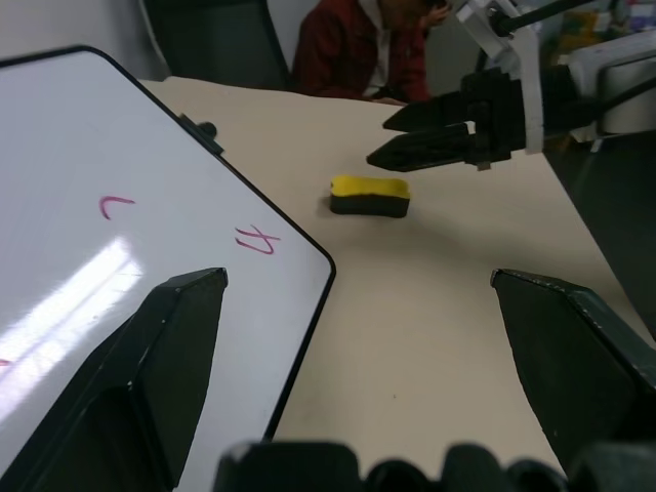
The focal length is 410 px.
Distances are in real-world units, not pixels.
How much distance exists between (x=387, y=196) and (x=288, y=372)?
0.185 meters

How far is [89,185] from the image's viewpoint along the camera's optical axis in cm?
18.1

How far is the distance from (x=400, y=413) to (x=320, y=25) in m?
0.995

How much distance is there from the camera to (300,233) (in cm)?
26.4

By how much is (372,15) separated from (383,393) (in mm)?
997

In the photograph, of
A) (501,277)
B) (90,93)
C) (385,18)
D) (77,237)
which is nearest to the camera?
(501,277)

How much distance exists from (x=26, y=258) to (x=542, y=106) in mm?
284

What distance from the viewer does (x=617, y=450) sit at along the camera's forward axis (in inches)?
2.04

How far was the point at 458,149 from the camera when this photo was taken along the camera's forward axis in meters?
0.286

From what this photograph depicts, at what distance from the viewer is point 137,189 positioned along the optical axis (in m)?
0.197

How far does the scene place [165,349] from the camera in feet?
0.217

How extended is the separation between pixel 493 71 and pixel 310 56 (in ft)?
2.777

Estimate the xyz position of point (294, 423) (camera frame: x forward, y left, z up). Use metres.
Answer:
(0.188, 0.016, -0.082)

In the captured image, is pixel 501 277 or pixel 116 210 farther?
pixel 116 210

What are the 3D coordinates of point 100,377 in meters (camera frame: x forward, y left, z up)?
(0.059, 0.033, -0.019)

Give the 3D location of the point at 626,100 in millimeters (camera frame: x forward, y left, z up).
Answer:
(239, -179, 89)

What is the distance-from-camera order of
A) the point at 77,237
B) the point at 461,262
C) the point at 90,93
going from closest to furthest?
the point at 77,237, the point at 90,93, the point at 461,262

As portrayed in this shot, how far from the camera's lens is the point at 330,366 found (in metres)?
0.217

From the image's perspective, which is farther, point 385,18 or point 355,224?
point 385,18

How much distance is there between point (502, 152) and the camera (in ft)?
0.901

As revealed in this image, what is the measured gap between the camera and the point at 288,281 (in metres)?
0.233

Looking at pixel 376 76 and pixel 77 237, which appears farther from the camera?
pixel 376 76

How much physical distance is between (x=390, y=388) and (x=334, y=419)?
0.035 metres
